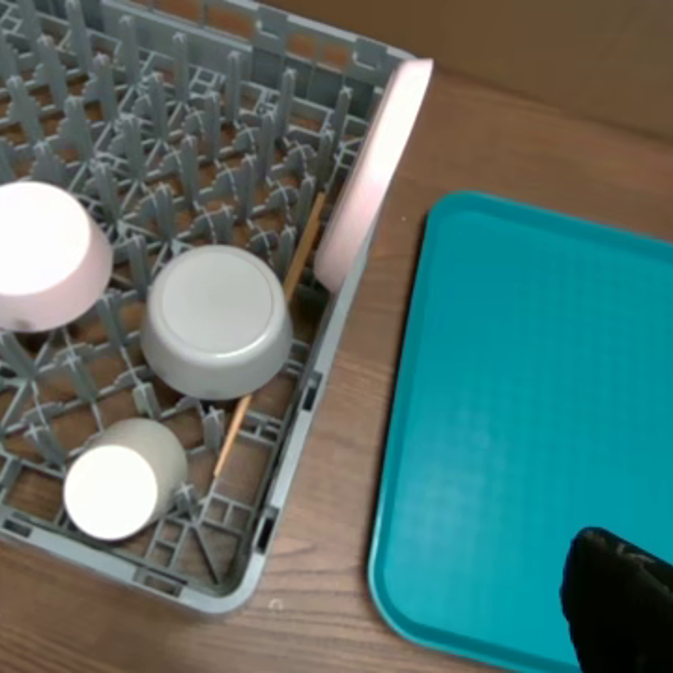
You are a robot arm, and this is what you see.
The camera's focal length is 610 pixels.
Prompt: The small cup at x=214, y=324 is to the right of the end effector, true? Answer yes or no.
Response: No

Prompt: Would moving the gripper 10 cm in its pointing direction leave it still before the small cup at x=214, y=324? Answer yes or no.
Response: Yes

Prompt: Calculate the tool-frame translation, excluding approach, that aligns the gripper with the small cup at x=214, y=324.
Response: Left by 4.5 cm; down by 10.6 cm

